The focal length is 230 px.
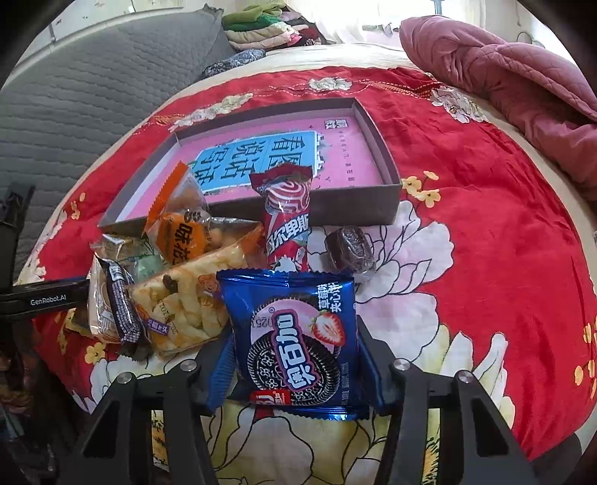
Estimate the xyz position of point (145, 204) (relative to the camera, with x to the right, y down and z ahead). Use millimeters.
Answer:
(-187, -71, 235)

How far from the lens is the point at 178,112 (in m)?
0.466

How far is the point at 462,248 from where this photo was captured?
0.422 feet

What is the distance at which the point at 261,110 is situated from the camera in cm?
28.8

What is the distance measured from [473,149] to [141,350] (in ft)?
1.313

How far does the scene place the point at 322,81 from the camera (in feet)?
1.260

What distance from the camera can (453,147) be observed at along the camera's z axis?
0.207m

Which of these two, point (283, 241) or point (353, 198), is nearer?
point (283, 241)

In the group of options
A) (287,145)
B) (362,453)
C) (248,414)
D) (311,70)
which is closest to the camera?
(362,453)

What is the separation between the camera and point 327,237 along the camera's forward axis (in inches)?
5.75

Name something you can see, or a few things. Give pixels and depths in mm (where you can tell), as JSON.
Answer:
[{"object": "blue cookie pack", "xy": [295, 336], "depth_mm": 91}, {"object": "box", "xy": [358, 220]}]

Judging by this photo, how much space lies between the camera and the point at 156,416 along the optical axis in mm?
96

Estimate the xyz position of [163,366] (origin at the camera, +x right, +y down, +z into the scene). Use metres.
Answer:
(-0.087, 0.069, 0.121)

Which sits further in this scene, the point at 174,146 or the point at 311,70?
the point at 311,70

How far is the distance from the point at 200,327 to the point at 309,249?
0.289 ft

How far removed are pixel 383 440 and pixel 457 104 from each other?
518 millimetres

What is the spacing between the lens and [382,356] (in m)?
0.082

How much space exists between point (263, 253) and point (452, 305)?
116mm
